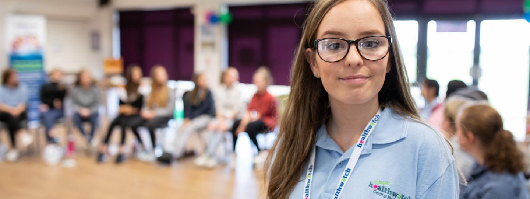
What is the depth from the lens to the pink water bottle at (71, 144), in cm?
588.3
